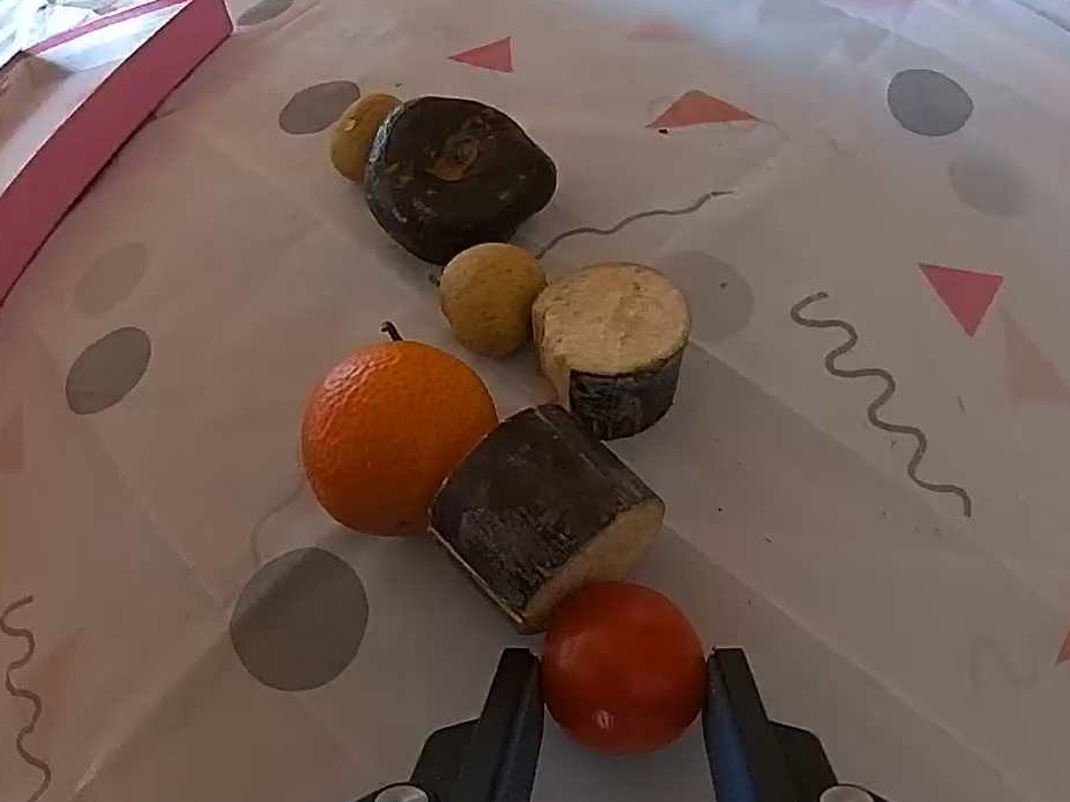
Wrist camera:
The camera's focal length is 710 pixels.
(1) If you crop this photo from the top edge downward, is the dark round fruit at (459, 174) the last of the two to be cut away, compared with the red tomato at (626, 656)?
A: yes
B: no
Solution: B: no
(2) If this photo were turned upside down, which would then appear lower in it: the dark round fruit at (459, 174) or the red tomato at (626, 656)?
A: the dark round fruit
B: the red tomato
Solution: A: the dark round fruit
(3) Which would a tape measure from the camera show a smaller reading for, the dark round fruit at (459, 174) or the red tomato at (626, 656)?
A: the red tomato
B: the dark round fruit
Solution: A: the red tomato
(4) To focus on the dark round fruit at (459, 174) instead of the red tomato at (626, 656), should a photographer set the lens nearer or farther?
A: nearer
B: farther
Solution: B: farther
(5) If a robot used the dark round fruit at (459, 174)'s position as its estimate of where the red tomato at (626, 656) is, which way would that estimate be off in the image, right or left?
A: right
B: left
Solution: B: left
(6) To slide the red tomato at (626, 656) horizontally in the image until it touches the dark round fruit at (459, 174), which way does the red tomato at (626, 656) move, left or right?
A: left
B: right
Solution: A: left
